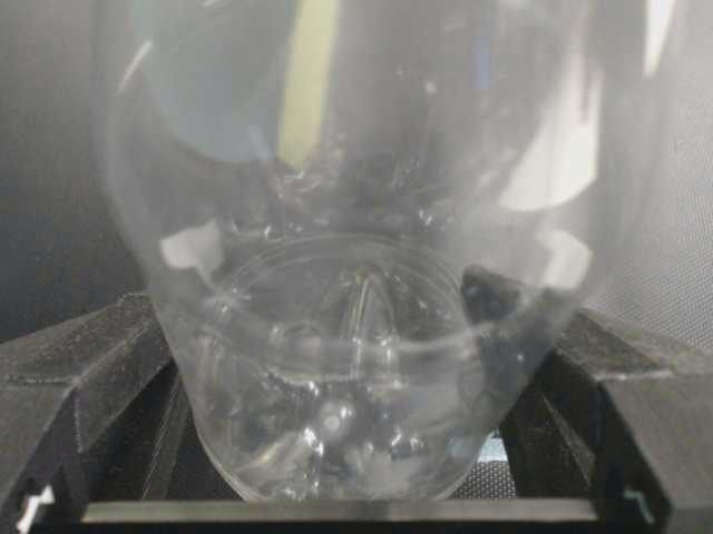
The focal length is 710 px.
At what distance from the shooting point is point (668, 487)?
2.66 inches

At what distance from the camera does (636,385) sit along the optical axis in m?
0.082

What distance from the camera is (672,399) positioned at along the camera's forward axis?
80 mm

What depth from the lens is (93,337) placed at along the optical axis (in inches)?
3.93

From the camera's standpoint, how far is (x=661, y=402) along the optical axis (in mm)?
79

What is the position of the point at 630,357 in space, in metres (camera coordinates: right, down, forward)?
(0.036, 0.012, 0.090)

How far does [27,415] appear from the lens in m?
0.078

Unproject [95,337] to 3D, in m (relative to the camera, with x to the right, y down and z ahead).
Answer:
(-0.035, 0.011, 0.100)

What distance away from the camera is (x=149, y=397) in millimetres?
121

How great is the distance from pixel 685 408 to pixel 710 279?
13.9 cm

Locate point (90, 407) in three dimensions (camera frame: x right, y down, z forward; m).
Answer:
(-0.032, 0.018, 0.089)

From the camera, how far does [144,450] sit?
0.115 meters

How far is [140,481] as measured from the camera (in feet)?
0.368
